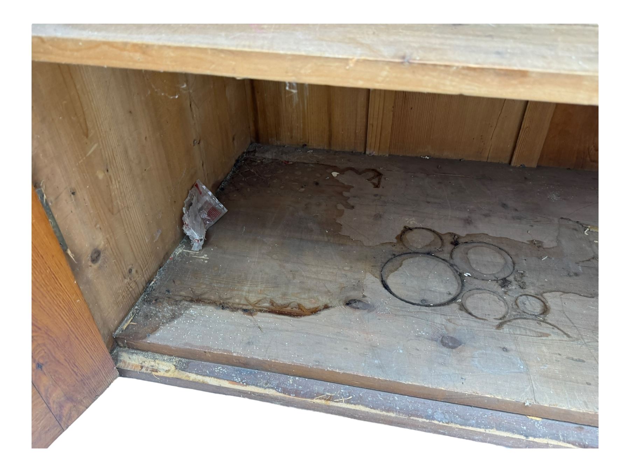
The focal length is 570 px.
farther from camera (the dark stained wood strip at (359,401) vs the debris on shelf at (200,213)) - the debris on shelf
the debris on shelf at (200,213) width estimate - 7.2 centimeters
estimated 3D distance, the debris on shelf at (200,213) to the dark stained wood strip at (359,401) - 48.4 centimeters
